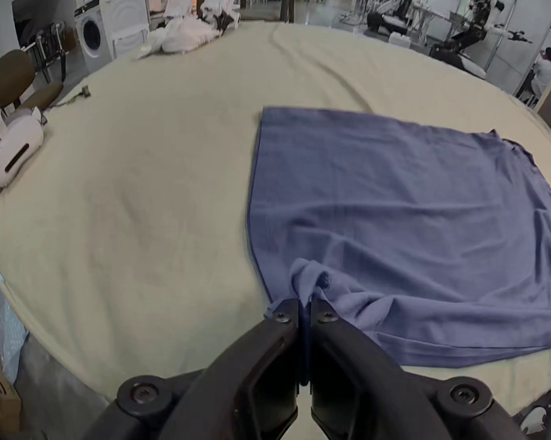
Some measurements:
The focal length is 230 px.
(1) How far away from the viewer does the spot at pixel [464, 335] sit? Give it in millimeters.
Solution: The spot at pixel [464, 335] sits 138 millimeters from the camera.
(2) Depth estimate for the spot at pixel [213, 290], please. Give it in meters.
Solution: In this image, the depth of the spot at pixel [213, 290] is roughly 0.178 meters.
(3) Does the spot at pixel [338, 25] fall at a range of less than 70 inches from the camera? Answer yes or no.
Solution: no
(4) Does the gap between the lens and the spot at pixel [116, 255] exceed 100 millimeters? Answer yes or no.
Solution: yes
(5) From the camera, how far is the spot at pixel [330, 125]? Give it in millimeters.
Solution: The estimated depth of the spot at pixel [330, 125] from the camera is 291 millimeters.
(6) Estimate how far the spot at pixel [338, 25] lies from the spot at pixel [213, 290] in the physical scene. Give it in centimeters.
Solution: The segment joining the spot at pixel [213, 290] and the spot at pixel [338, 25] has a length of 427.6 centimeters.
